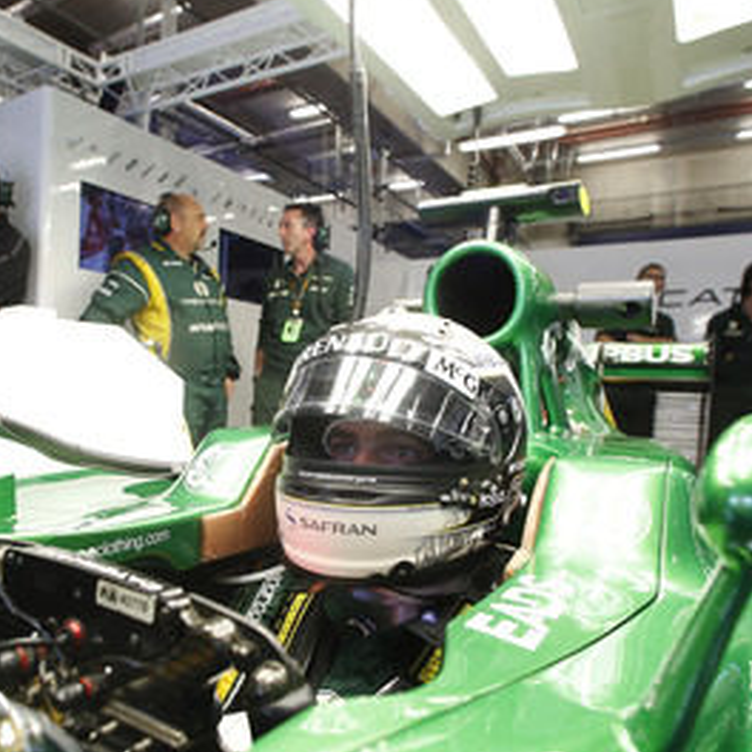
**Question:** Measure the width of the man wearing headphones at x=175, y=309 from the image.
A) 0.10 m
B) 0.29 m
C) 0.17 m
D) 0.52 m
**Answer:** D

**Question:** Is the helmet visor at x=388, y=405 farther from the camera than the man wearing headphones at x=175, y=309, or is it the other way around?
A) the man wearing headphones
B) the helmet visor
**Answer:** A

